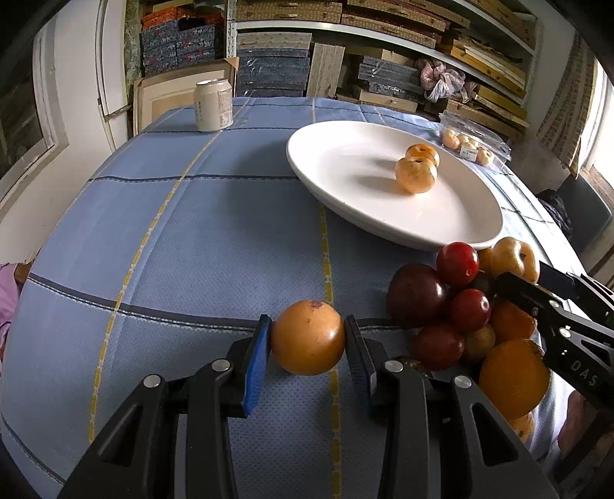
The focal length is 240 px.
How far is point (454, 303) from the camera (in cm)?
11.8
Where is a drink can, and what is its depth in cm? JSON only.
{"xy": [212, 94], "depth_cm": 27.2}
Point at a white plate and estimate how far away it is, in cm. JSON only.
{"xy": [344, 162], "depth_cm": 26.3}
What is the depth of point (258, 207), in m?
0.209
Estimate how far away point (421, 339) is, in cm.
12.2
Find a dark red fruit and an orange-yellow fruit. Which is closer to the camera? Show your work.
Dark red fruit: pixel (457, 258), depth: about 12.5 cm
Orange-yellow fruit: pixel (307, 338), depth: about 10.3 cm
Compare the depths: 10.3 < 12.5
Closer: orange-yellow fruit
